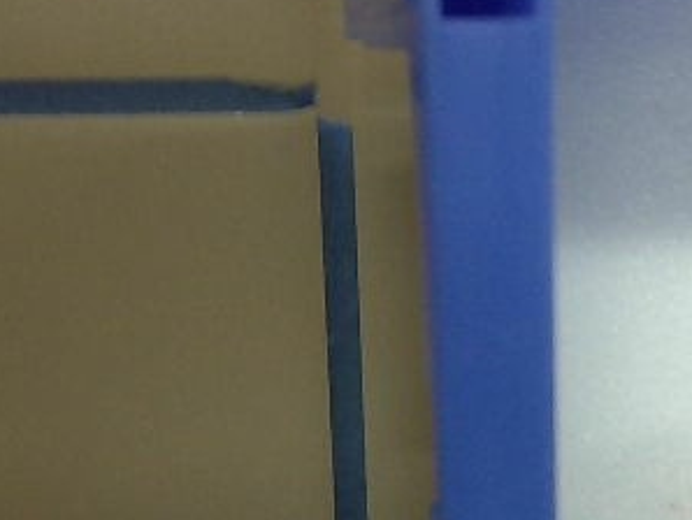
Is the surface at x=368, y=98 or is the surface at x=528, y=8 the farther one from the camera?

The surface at x=368, y=98.

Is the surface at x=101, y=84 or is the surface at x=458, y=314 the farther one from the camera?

The surface at x=101, y=84.

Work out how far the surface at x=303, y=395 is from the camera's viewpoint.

12.8 inches.

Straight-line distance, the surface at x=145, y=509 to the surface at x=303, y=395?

2.4 inches.

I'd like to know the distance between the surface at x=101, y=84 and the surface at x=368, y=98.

3.0 inches.

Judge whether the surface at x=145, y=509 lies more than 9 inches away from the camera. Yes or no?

Yes.

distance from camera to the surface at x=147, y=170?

12.4 inches.

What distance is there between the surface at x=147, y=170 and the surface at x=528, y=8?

9.1 inches.

